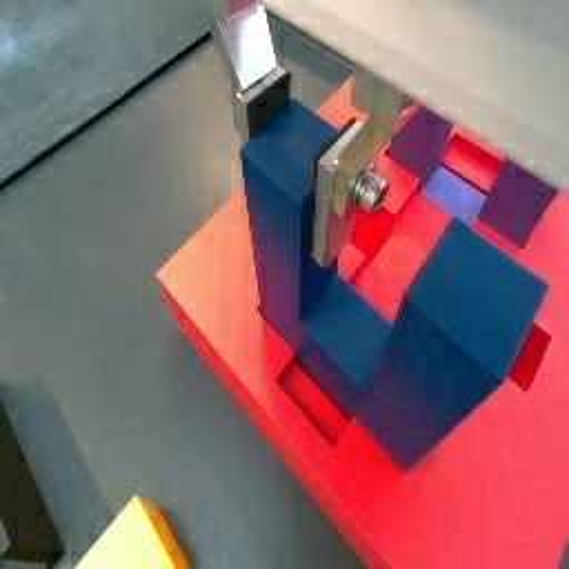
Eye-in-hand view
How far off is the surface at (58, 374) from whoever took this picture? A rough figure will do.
About 10 inches.
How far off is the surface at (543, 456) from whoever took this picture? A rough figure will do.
About 7 inches.
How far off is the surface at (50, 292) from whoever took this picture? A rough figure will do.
About 11 inches.
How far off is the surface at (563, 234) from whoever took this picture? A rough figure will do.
About 9 inches.
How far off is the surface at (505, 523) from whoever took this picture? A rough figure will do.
About 6 inches.
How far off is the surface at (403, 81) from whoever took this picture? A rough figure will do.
About 3 inches.
